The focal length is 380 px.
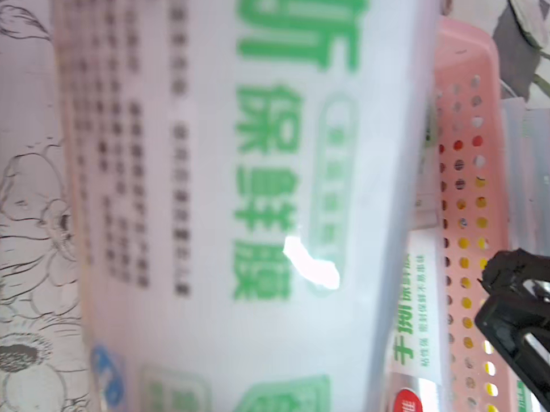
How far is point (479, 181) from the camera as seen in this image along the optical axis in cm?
31.2

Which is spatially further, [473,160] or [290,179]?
[473,160]

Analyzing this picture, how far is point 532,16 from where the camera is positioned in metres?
0.487

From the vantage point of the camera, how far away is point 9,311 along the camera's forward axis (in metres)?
0.198

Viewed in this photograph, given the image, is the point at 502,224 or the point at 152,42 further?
the point at 502,224

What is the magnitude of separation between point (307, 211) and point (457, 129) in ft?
1.014

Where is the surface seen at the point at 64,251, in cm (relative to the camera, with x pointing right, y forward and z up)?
(-12.6, 21.5, -2.6)

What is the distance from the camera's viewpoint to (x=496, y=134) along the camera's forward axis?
1.004 ft

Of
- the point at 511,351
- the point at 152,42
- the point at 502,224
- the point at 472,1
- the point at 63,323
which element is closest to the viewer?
the point at 152,42

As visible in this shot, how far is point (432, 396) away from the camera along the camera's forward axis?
0.991 ft

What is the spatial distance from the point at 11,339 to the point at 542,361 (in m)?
0.254

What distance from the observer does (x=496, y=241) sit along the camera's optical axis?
30.6 cm

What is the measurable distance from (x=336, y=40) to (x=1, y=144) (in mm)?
224

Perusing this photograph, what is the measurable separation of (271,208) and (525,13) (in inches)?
21.96

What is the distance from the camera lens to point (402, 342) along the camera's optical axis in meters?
0.312

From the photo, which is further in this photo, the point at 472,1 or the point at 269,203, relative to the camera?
the point at 472,1

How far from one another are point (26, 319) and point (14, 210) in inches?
2.31

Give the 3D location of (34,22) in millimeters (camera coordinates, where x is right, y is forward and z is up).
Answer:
(-144, 217, 102)

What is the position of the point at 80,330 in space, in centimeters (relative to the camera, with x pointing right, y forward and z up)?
(-11.7, 21.6, -7.0)

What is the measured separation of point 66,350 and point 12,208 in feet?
0.273

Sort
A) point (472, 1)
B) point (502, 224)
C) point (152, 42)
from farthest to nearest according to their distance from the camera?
point (472, 1)
point (502, 224)
point (152, 42)

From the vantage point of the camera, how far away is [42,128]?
0.703ft

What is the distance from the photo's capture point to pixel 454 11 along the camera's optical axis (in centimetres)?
41.4
